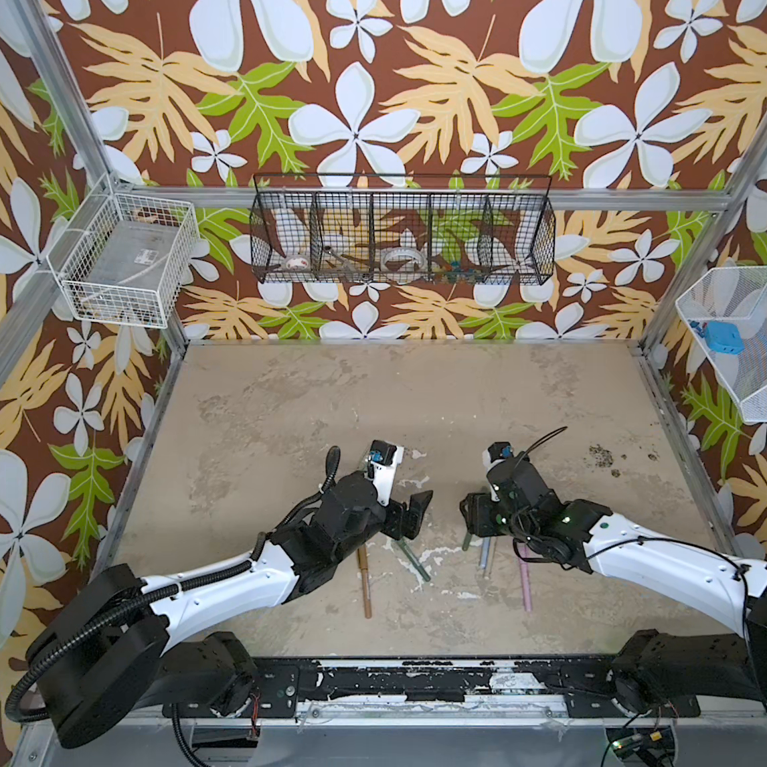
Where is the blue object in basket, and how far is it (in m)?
(722, 338), 0.867 m
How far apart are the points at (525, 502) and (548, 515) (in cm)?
3.4
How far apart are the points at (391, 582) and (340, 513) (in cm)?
32.7
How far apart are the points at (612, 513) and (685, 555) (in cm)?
10.2
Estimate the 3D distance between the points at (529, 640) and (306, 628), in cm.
37.0
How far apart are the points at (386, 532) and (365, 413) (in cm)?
38.6
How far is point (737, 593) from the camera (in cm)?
45.5
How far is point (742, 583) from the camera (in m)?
0.460
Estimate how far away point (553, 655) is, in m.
0.799
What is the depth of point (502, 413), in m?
1.096
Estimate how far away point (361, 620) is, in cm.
82.7
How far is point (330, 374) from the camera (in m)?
1.166
